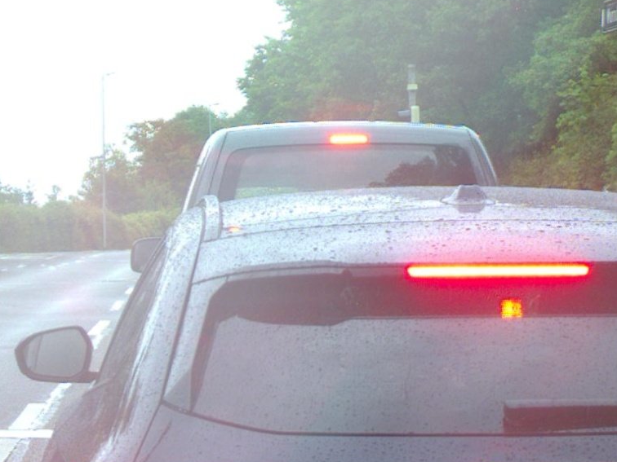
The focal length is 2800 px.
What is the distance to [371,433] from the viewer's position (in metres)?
4.89

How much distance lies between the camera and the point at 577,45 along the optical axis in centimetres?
6048

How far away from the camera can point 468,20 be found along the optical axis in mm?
65456

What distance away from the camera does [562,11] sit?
2667 inches

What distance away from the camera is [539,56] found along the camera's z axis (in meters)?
66.5

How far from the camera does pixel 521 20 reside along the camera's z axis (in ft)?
214

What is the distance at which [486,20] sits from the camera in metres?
65.6

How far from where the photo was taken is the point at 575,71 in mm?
58769
